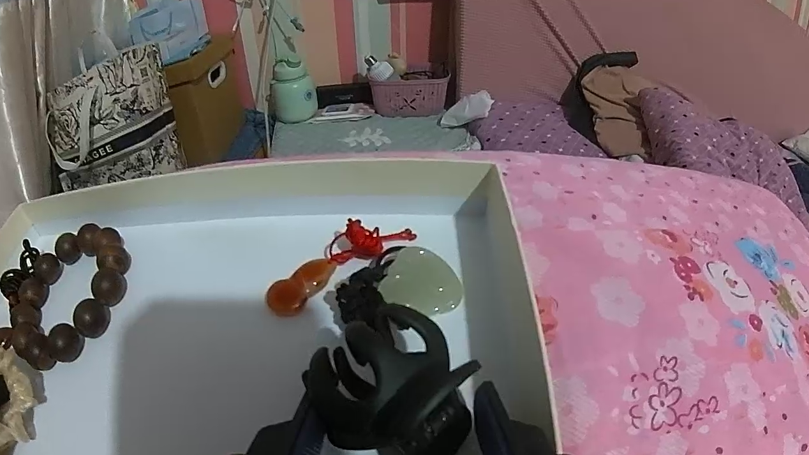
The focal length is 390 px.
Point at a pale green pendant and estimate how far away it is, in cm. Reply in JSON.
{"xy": [420, 282], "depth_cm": 15.8}
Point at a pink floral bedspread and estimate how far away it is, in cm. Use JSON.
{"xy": [714, 354], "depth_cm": 13.2}
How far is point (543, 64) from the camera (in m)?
0.785
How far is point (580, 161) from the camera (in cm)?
23.5
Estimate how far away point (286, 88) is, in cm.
84.4
